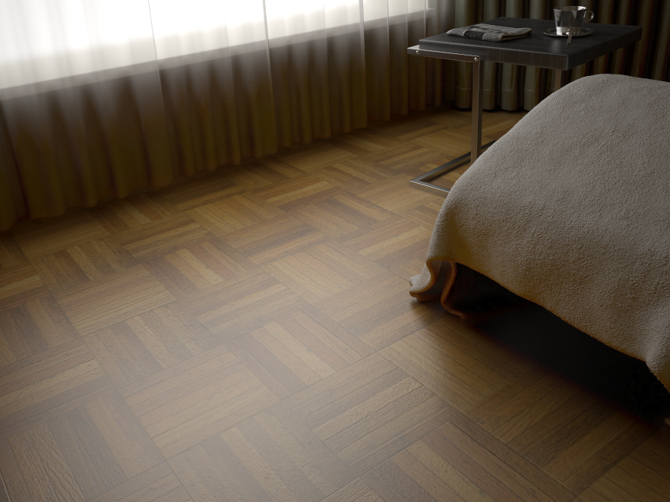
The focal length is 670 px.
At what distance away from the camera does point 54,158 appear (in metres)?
2.16

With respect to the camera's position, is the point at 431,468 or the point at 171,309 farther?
the point at 171,309

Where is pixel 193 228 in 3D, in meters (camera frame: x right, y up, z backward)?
(-0.46, 0.07, -2.18)

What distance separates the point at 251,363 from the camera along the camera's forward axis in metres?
1.54

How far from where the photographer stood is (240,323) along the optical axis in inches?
66.2

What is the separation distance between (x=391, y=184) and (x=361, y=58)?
2.21 ft

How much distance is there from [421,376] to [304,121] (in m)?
1.51

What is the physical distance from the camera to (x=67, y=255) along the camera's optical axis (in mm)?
2061

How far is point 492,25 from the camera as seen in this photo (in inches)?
86.8

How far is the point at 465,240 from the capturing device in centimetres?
148

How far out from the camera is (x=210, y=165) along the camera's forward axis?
2524 mm

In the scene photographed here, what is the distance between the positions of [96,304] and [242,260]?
1.39ft

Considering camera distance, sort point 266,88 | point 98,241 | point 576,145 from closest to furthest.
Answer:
1. point 576,145
2. point 98,241
3. point 266,88

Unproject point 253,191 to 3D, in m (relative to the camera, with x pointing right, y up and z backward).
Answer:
(-0.30, 0.22, -2.43)

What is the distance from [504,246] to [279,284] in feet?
2.22

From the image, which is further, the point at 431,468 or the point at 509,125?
the point at 509,125

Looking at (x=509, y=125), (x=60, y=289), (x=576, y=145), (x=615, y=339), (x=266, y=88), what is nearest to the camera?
(x=615, y=339)

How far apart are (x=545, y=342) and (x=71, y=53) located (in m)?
1.66

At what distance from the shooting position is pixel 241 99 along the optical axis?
2.55 m

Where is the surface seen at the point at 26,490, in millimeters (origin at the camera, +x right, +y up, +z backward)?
(-560, -433, -1243)

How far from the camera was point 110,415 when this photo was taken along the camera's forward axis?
1410 mm

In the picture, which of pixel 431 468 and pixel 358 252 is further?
pixel 358 252

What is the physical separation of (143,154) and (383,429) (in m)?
1.47
